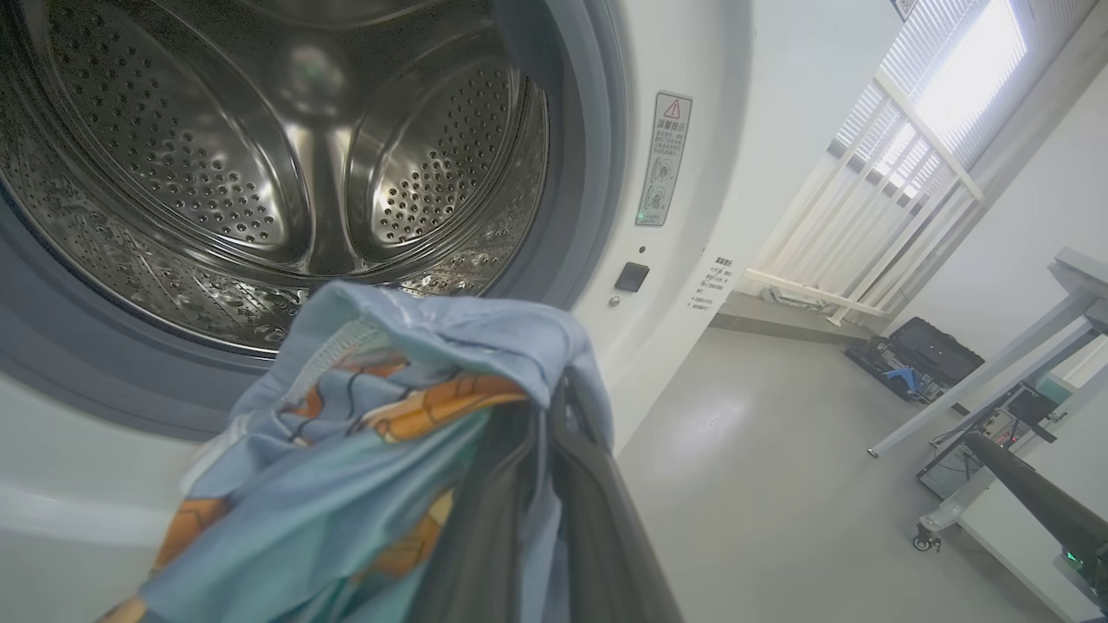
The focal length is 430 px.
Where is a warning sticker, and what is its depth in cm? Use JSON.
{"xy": [671, 105], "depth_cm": 23.2}
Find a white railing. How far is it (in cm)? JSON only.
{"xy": [883, 200], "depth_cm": 155.4}
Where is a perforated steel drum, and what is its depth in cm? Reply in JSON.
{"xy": [263, 148], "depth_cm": 43.6}
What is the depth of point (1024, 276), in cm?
158.5
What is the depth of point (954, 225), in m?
1.763
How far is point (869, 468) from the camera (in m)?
1.133
